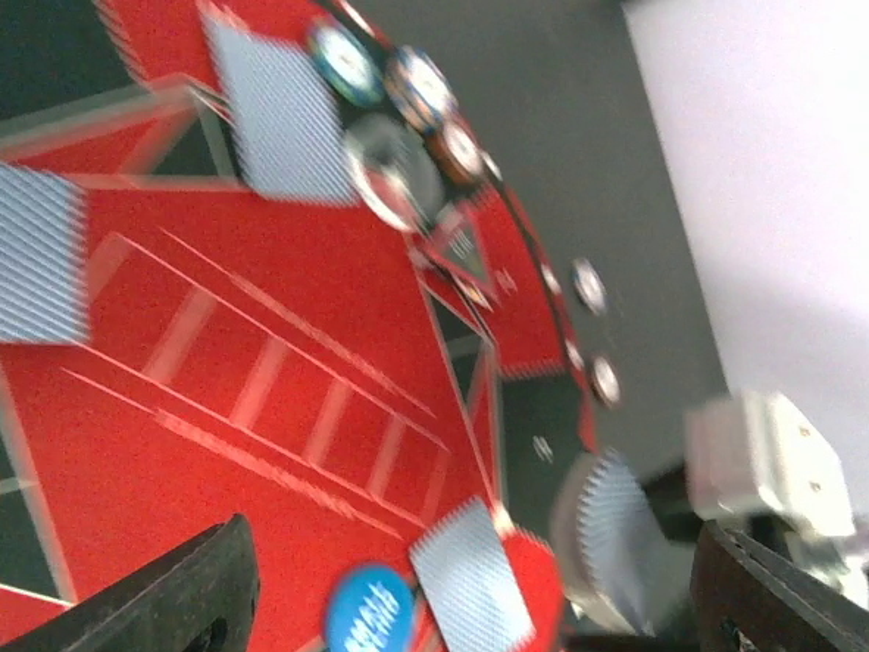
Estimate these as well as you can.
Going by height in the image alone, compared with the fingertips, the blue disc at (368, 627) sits lower.
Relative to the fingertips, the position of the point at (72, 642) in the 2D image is lower.
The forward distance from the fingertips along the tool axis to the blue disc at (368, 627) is 4.2 inches.
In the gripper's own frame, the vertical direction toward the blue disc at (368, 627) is down.
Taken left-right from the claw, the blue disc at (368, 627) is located 1.9 inches to the left.
